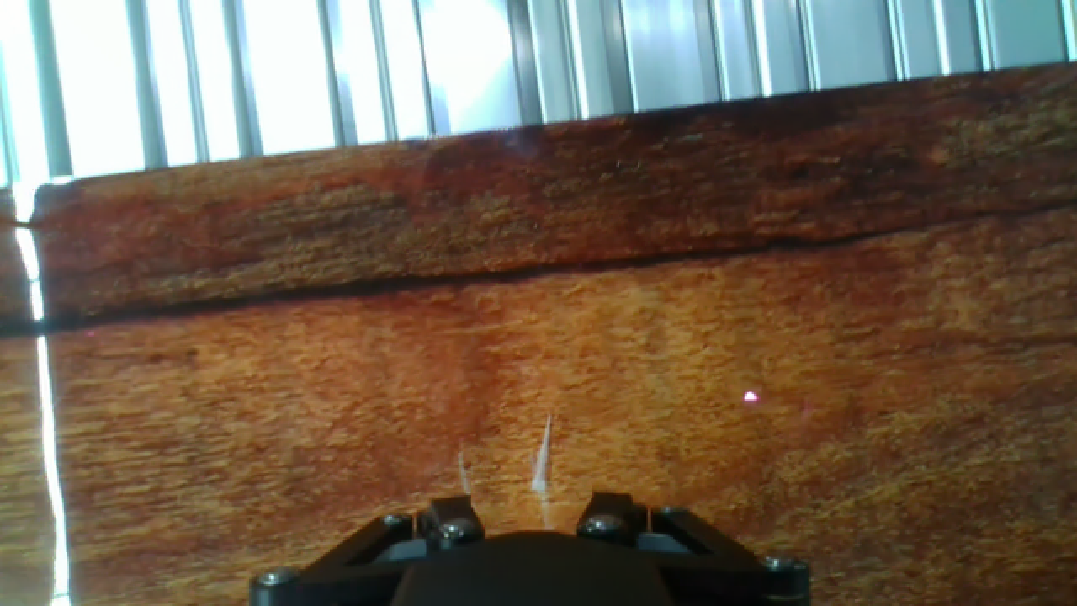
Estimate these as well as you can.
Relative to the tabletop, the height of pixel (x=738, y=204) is 0.0 cm.
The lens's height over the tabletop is 32.5 cm.
